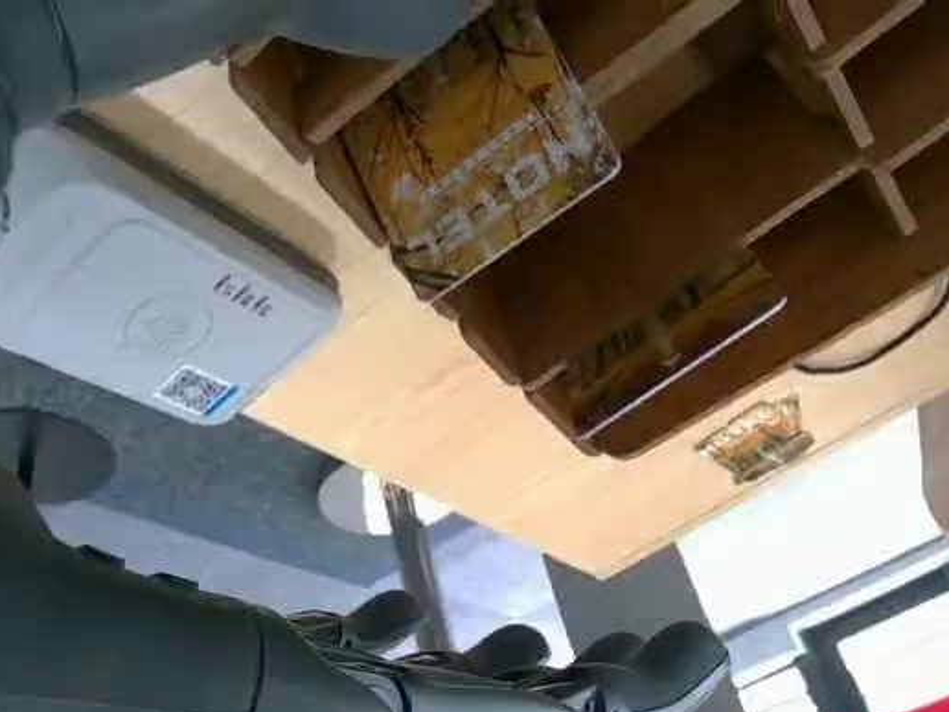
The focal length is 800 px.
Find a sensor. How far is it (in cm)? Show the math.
Location: (155, 300)
Opposite edges: (12, 215), (277, 378)
Span in pixels = √((277 - 12)² + (378 - 215)²) = 311 px
Real span ≈ 10.6 cm
Distance = focal length · real span / span in pixels = 800 · 10.6 / 311 = 27.3 cm
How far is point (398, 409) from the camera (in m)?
0.399
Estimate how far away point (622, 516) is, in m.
0.562
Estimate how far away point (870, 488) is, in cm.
240.9
